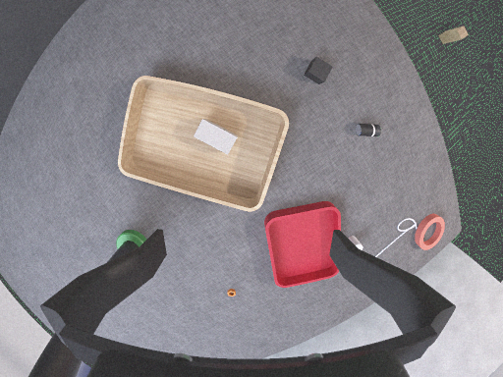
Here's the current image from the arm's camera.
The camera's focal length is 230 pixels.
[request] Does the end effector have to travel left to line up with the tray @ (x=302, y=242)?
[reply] no
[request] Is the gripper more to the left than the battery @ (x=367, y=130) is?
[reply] yes
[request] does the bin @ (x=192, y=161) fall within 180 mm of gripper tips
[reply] no
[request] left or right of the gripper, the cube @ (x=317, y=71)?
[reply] right
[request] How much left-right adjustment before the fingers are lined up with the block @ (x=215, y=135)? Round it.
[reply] left by 6 cm
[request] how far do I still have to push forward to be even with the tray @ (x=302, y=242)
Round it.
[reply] 33 cm
